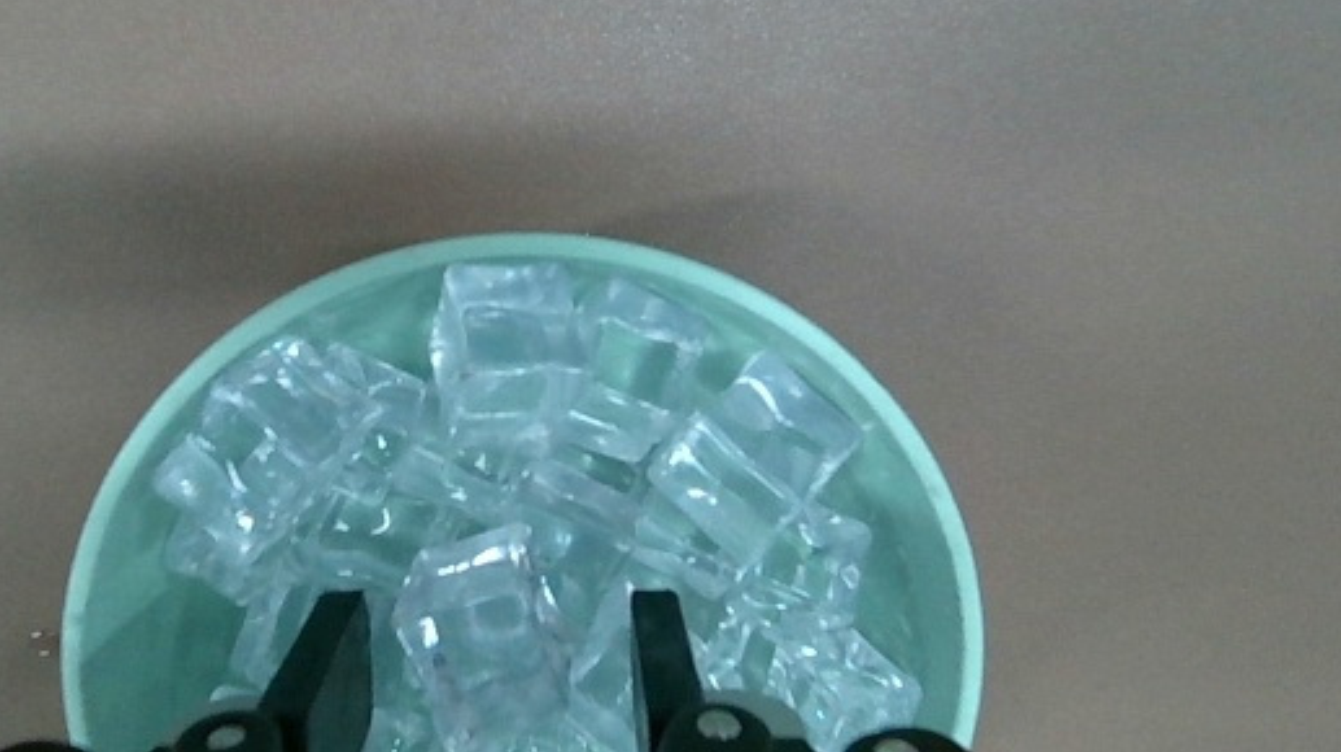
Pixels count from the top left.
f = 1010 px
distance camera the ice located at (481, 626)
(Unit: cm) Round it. 16 centimeters
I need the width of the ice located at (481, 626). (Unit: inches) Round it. 1 inch
